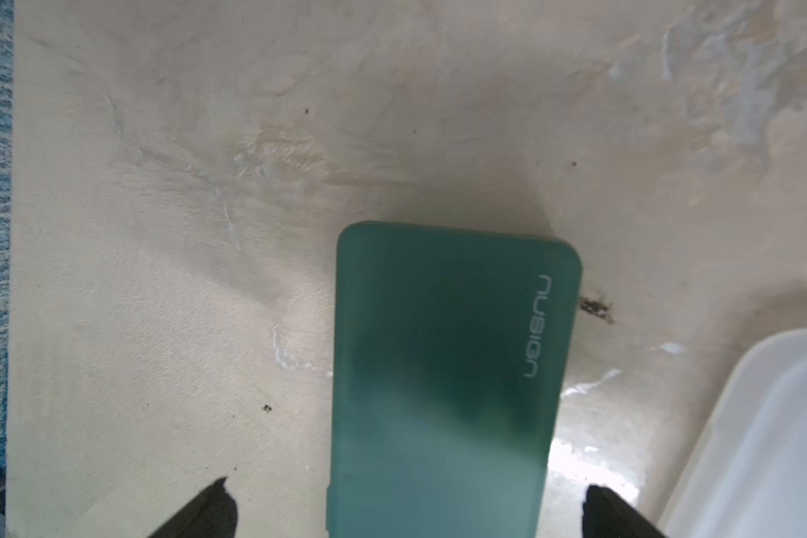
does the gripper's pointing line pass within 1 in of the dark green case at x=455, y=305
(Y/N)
N

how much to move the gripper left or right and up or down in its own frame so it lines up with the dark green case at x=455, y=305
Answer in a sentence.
The sideways and vertical offset from the gripper's axis to the dark green case at x=455, y=305 is 0.012 m to the right and 0.042 m up.

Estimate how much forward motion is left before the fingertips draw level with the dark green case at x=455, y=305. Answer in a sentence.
Along the gripper's pointing direction, the dark green case at x=455, y=305 lies ahead of the fingertips by 0.025 m.

